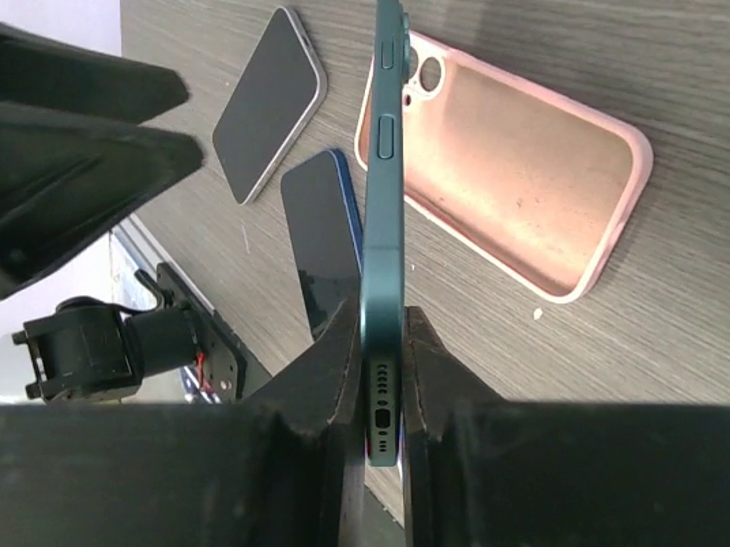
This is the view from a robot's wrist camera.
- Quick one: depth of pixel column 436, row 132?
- Pixel column 436, row 132 sits about 10.3 inches away.
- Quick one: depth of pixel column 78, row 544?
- Pixel column 78, row 544 sits about 1.2 inches away.
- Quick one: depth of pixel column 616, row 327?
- Pixel column 616, row 327 sits about 8.1 inches away.
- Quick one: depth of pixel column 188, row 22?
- Pixel column 188, row 22 sits about 18.1 inches away.
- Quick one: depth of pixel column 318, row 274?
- Pixel column 318, row 274 sits about 14.0 inches away.
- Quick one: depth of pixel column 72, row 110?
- Pixel column 72, row 110 sits about 9.7 inches away.
